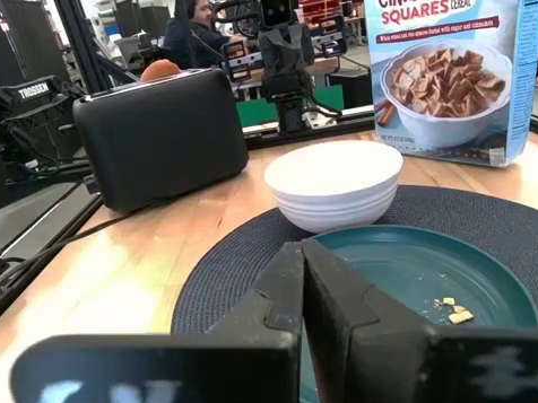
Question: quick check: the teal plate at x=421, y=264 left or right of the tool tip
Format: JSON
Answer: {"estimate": "right"}

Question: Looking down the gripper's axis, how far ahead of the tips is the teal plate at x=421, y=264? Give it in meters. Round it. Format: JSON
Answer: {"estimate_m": 0.19}

